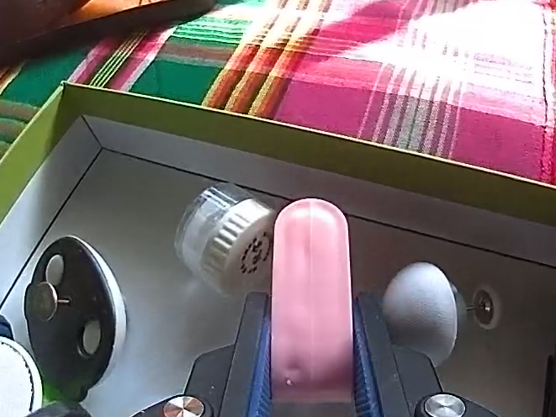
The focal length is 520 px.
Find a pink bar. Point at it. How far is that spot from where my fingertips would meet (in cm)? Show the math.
Where the fingertips would meet: at (310, 321), depth ≈ 12.9 cm
Pink bar: at (311, 258), depth ≈ 11.8 cm
Forward = object depth - fingertip depth = 11.8 - 12.9 = -1.1 cm
Right of the fingertips ≈ 0.0 cm
Down from the fingertips ≈ -1.8 cm
Straight-line distance = √(forward² + right² + down²) = √((-1.1)² + 0.0² + (-1.8)²) = 2.1 cm
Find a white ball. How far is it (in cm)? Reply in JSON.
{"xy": [424, 307], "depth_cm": 11.6}
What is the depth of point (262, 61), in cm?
20.7
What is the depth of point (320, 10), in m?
0.223
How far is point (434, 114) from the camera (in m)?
0.179
